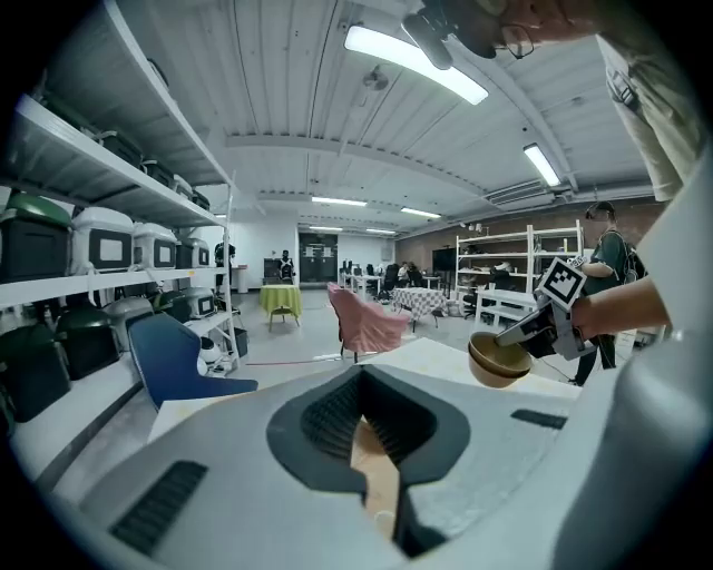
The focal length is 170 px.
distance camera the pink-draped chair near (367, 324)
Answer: Around 139.6 cm
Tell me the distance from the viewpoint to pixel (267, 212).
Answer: Around 440.6 cm
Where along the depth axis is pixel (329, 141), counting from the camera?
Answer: Around 200.4 cm
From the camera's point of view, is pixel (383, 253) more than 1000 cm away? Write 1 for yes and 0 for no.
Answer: 0
